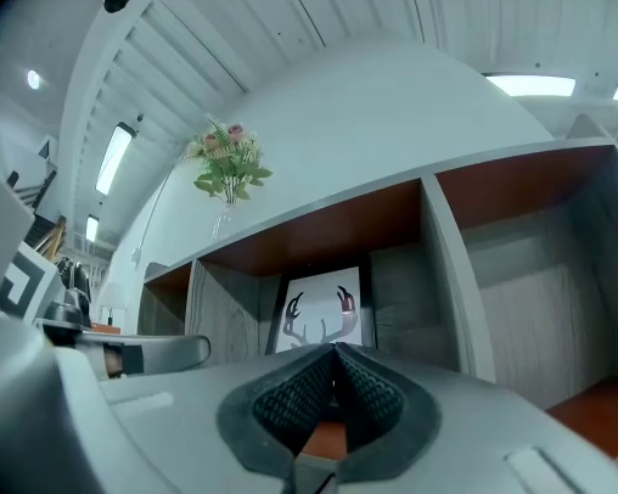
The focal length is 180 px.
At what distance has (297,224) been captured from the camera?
0.187 m

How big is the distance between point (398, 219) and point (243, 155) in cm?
32.8

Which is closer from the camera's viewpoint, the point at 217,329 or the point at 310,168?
the point at 217,329

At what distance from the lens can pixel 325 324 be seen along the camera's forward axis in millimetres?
221

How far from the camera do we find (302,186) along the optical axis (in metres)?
0.393

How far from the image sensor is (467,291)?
3.25 inches

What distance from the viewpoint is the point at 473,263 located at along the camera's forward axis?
0.175 m

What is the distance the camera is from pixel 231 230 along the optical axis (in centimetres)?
36.0

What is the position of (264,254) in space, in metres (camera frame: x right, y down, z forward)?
(-0.062, 0.011, 0.256)

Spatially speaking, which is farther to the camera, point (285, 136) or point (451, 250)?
point (285, 136)

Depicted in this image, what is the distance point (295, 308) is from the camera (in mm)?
262

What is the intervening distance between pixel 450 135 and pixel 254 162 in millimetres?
395

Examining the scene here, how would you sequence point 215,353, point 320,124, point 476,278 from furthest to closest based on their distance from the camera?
point 320,124 → point 215,353 → point 476,278

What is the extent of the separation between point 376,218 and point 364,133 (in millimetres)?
298

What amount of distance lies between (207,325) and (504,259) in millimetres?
410

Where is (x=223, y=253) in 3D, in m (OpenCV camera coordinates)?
(-0.118, 0.008, 0.246)

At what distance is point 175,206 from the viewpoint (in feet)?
3.010

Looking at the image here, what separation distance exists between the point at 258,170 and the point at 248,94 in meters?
1.258

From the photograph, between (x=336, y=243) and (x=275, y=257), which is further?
(x=275, y=257)

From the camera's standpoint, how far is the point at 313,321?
0.233 metres

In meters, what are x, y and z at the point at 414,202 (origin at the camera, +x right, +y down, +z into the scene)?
(0.097, -0.043, 0.153)

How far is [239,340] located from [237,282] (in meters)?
0.096

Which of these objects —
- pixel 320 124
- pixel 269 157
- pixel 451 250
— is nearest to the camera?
pixel 451 250
